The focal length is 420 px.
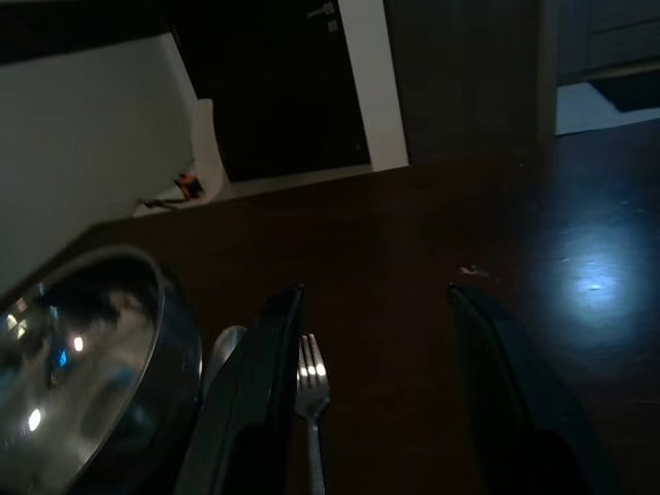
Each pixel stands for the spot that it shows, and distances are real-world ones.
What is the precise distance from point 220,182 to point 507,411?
136.1 centimetres

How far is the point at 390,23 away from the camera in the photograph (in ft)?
3.94

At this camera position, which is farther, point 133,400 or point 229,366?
point 133,400

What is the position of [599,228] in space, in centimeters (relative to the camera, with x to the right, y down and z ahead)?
(18.9, -1.1, 29.2)

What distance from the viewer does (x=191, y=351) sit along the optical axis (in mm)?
209

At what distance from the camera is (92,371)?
0.869 feet

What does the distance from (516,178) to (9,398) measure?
40.5 centimetres

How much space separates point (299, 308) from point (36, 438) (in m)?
0.24

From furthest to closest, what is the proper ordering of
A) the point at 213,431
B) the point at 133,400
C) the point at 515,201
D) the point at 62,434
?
the point at 515,201
the point at 62,434
the point at 133,400
the point at 213,431

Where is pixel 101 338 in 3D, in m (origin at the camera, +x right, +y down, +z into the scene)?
(-0.152, 0.063, 0.275)

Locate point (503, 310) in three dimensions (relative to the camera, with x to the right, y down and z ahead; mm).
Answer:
(39, 15, 93)

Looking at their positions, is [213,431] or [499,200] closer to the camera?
[213,431]

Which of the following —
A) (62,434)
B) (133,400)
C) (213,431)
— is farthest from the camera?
(62,434)

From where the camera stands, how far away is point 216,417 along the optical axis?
69mm

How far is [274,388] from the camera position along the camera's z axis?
7.1 centimetres

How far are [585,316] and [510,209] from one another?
5.00 inches

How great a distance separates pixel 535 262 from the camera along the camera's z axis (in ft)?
0.92

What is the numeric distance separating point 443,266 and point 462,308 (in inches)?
8.05

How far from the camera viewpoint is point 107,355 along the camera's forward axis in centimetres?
26.9

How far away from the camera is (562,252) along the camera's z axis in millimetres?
282

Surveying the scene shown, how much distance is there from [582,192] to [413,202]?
137 mm

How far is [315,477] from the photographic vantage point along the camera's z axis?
17.4cm
